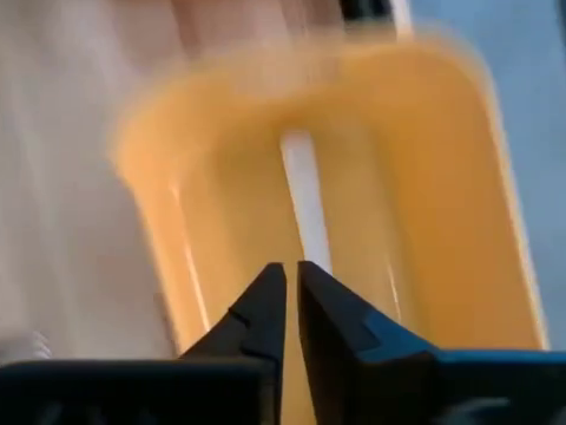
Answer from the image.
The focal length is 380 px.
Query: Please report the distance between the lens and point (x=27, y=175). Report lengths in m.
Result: 0.177 m.
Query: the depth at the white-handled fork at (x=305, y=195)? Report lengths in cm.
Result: 20.7 cm.
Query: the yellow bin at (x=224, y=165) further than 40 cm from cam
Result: No.
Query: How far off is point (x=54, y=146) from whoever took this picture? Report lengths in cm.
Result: 18.1 cm.
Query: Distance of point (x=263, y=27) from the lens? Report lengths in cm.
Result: 21.1 cm.
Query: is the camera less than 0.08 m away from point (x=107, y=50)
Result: No.
